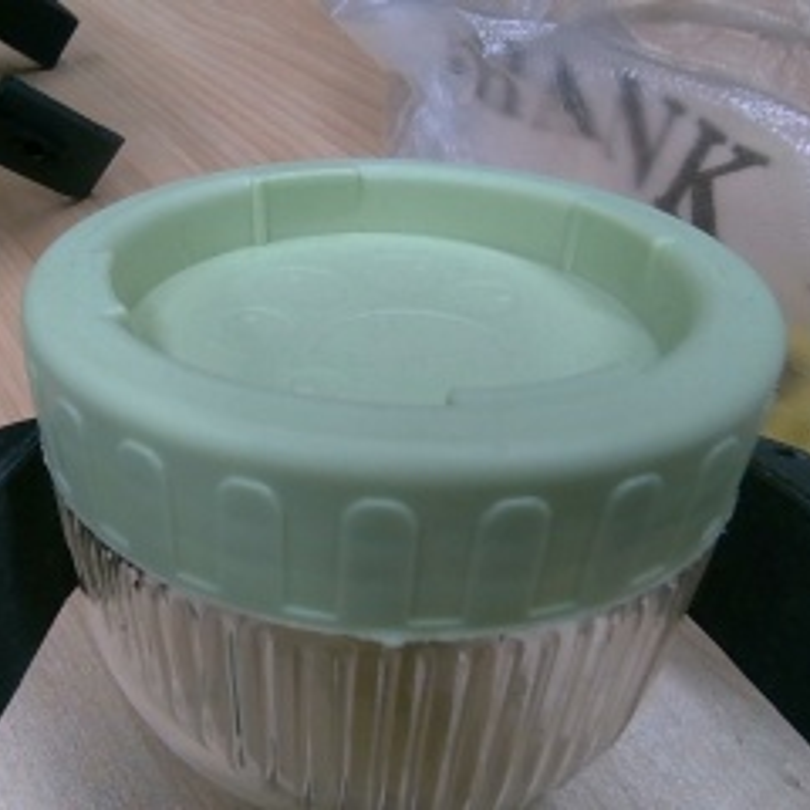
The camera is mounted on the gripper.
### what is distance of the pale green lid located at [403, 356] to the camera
About 8.3cm from the camera.

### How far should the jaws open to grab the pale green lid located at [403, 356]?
Just about 6.5cm.

